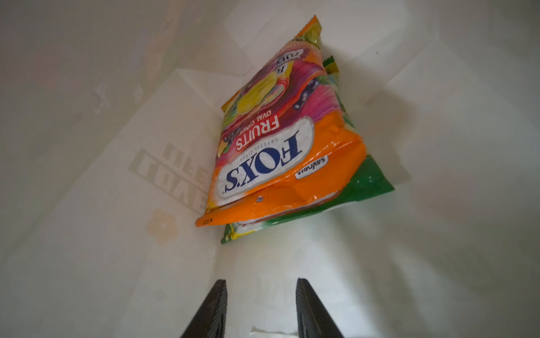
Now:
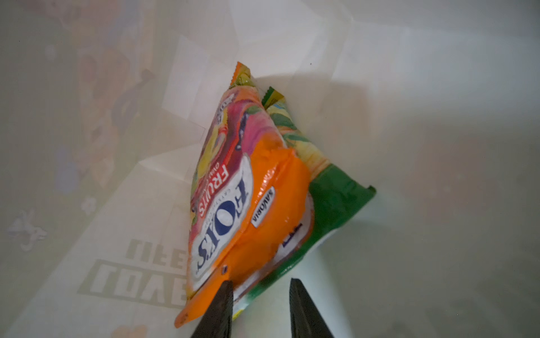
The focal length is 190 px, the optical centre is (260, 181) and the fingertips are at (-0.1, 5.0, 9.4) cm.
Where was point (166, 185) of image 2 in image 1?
[199, 105]
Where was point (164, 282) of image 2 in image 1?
[189, 189]
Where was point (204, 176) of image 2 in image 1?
[245, 115]
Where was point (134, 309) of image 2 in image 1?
[167, 200]
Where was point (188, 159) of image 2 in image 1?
[224, 88]
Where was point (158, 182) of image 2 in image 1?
[192, 101]
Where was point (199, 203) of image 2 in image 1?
[236, 137]
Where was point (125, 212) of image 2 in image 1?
[163, 116]
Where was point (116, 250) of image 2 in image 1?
[155, 146]
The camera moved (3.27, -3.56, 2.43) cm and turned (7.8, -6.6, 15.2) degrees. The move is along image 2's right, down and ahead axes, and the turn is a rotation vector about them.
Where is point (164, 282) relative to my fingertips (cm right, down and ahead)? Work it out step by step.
Same point in image 1: (189, 189)
Lens distortion: small, but non-square pixels can throw off triangulation
Depth ≈ 17.2 cm
Right of the camera ≈ -8.6 cm
Down from the camera ≈ 8.4 cm
Offset = (right, down, depth) − fingertips = (-8.6, 8.4, 17.2) − (-0.1, 5.0, 9.4) = (-8.5, 3.4, 7.8) cm
Between the fingers? no
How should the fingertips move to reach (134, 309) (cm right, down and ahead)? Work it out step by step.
Same point in image 1: (167, 200)
Lens distortion: small, but non-square pixels can throw off triangulation
Depth ≈ 15.0 cm
Right of the camera ≈ -10.0 cm
Down from the camera ≈ 9.4 cm
Offset = (right, down, depth) − fingertips = (-10.0, 9.4, 15.0) − (-0.1, 5.0, 9.4) = (-9.9, 4.4, 5.6) cm
Between the fingers? no
